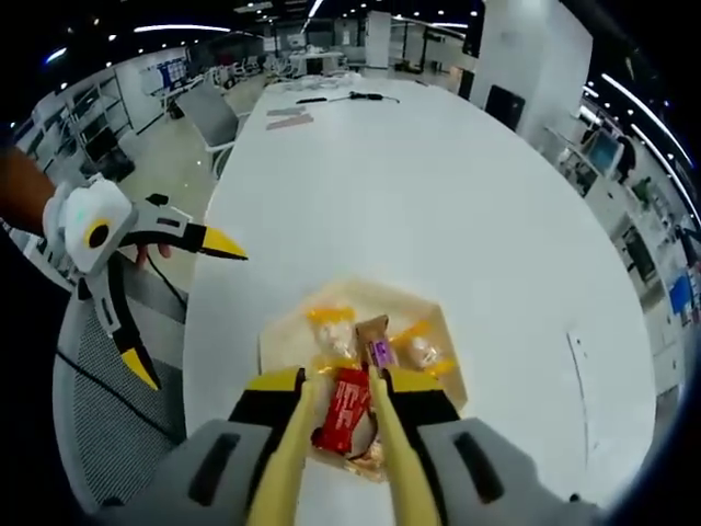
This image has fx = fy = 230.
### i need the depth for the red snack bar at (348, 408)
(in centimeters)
About 18.3 centimeters.

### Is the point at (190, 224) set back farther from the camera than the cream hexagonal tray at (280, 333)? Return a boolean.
false

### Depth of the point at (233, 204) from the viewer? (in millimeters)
It's about 383 millimeters away.

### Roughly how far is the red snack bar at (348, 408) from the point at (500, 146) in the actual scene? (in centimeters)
Around 88.2 centimeters, point to point.

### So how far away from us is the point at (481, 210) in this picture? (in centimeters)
It's 38.5 centimeters away.

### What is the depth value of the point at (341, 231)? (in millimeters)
Estimated at 344 millimeters.

